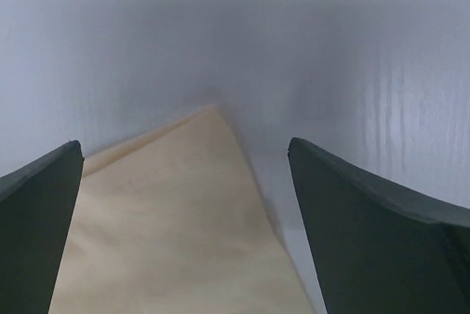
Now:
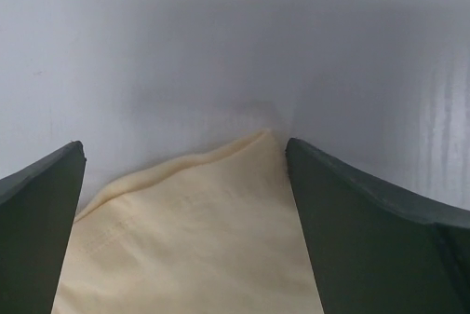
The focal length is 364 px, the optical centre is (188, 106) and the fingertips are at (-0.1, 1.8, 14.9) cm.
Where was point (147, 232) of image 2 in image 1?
[95, 219]
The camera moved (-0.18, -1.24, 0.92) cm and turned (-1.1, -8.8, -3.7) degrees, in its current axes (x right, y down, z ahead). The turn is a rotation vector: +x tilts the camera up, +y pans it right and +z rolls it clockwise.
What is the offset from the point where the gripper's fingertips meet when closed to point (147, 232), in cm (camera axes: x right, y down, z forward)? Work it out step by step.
In image 1: (95, 219)
Lens distortion: small
Without the rotation = (95, 219) rotated by (1.1, 8.8, 3.7) degrees = (146, 204)
Shift in y = 204 − 232 = -28 px
Pixels from centre = 204 − 106 = 98 px
Depth = (focal length × move down − pixels from centre × move ahead) / shift = (364 × (-1.24) − 98 × 0.92) / (-28) = (-451.36 − 90.16) / (-28) = -541.52 / (-28) = 19.3 cm
Right of the camera = (x − centre x) × depth / focal length = (147 − 188) × 19.3 / 364 = -2.2 cm
Down from the camera = (y − centre y) × depth / focal length = (232 − 106) × 19.3 / 364 = 6.7 cm
Offset = (right, down, depth) − fingertips = (-2.2, 6.7, 19.3) − (-0.1, 1.8, 14.9) = (-2.1, 4.9, 4.4) cm
Between the fingers? no
